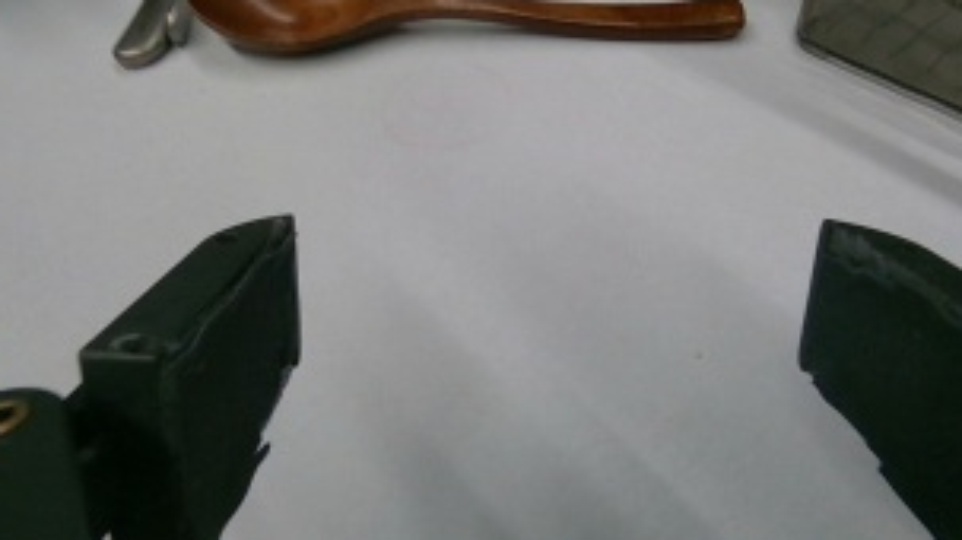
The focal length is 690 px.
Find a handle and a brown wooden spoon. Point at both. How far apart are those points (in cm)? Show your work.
Handle: pixel (700, 20), depth ≈ 21.4 cm
Brown wooden spoon: pixel (284, 14), depth ≈ 22.7 cm
Gap across the image ≈ 13.3 cm
Depth gap = 22.7 − 21.4 = 1.3 cm
Straight-line distance = √(gap across the image² + depth gap²) = √(13.3² + 1.3²) = 13.4 cm
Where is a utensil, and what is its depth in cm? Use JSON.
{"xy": [157, 30], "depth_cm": 24.0}
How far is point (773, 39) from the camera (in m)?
0.212
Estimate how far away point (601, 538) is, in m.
0.123
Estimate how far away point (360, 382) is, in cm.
14.8
